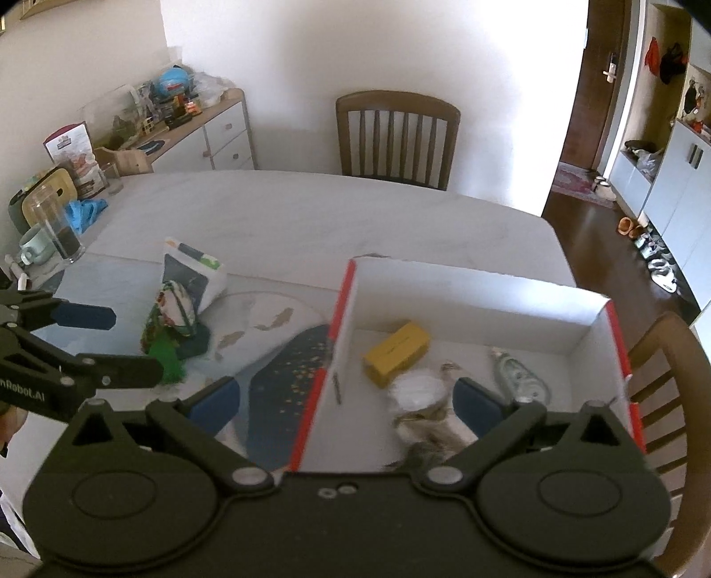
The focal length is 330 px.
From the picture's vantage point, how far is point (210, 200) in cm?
60.7

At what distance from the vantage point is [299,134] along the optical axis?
4.068ft

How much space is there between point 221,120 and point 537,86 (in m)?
1.172

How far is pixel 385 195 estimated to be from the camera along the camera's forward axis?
58.2cm

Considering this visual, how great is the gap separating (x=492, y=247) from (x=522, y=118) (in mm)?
876

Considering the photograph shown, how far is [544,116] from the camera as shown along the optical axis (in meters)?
0.926

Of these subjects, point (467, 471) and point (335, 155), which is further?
point (335, 155)

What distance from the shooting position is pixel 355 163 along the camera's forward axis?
126.0 centimetres

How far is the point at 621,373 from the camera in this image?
8.74 inches

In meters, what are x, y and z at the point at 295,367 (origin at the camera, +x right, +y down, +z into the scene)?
(-0.058, 0.072, 0.362)

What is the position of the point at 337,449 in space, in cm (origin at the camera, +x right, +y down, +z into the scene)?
(-0.9, 14.1, 29.7)

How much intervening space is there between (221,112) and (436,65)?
0.799m

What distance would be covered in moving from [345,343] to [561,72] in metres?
1.233

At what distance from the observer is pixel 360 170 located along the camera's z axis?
50.12 inches

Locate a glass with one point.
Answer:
(58,222)

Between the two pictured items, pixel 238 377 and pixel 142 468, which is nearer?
pixel 142 468

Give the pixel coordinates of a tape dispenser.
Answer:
(520, 378)

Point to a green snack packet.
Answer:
(171,320)

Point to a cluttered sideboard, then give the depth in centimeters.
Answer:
(196, 120), 95.1 centimeters

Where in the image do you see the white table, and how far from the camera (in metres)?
(311, 214), 0.550 metres

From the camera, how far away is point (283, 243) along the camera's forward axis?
0.504 metres

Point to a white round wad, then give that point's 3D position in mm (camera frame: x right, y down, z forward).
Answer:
(418, 391), at (67, 85, 302)
